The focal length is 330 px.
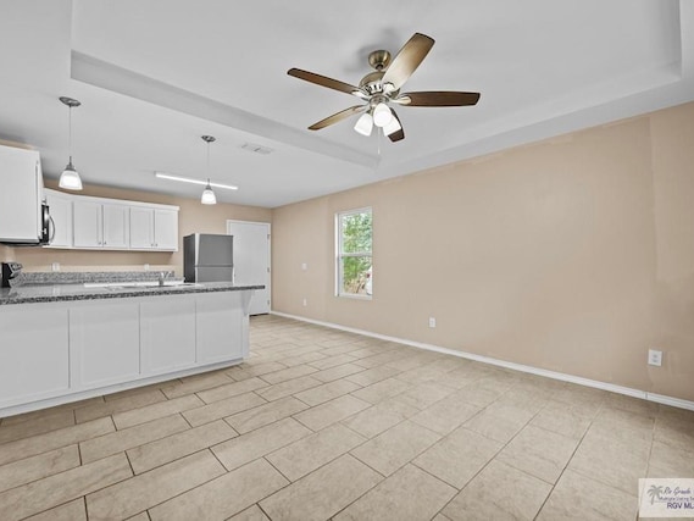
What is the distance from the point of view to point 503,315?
374cm

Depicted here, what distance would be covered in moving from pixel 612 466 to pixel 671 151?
8.13ft

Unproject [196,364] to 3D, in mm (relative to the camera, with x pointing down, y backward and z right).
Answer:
(1047, -3306, -1517)

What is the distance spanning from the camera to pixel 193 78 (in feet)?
8.09

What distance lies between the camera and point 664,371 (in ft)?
9.14

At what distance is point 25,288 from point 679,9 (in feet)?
17.3

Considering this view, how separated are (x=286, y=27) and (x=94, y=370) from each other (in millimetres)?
2985

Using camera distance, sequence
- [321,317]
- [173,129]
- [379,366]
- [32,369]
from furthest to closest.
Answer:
[321,317] > [379,366] > [173,129] > [32,369]

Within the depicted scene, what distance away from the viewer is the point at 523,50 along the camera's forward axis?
2.22 metres

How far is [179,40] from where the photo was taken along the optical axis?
6.70ft

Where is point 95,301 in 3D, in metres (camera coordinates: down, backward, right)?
(0.35, -2.71, -2.10)

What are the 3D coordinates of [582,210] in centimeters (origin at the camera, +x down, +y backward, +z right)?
(-47, -319, 222)

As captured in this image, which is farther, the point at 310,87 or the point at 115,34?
the point at 310,87

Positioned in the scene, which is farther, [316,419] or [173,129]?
[173,129]

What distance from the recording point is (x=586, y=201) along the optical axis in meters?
3.17

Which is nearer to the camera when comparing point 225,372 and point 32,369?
point 32,369

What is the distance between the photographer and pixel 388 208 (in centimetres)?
497

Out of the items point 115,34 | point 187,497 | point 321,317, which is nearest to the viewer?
point 187,497

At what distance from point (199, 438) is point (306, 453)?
2.43 feet

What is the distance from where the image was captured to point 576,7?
1.86 metres

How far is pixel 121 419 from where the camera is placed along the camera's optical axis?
240 cm

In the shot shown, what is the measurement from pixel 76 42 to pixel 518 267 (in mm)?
4135

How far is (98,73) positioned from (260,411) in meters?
2.72
